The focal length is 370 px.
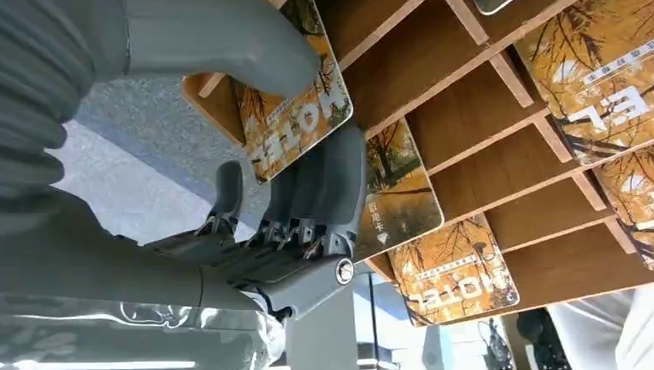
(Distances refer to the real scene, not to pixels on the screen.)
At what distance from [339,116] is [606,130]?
77 millimetres

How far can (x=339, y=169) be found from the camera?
0.13 metres

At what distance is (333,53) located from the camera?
0.13m

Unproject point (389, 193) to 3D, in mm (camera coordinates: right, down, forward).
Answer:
(26, 3, 153)

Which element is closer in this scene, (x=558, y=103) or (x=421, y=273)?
(x=558, y=103)

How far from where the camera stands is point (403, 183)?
0.488 ft

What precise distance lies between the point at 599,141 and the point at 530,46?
38mm

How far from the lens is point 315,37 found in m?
0.13

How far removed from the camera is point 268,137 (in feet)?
0.48

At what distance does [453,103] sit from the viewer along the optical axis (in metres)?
0.14

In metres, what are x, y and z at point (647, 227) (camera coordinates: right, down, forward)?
(0.109, 0.015, 0.124)

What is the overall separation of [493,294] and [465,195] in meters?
0.04

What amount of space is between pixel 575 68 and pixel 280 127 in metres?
0.10

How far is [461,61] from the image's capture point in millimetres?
116

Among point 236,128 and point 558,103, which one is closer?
point 558,103

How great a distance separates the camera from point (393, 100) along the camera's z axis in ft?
0.44

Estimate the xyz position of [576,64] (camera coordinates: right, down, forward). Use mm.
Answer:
(74, -36, 109)

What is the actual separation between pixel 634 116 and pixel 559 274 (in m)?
0.09

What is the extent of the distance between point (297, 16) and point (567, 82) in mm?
96

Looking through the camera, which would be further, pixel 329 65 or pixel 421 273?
pixel 421 273

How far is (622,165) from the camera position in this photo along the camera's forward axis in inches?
5.12
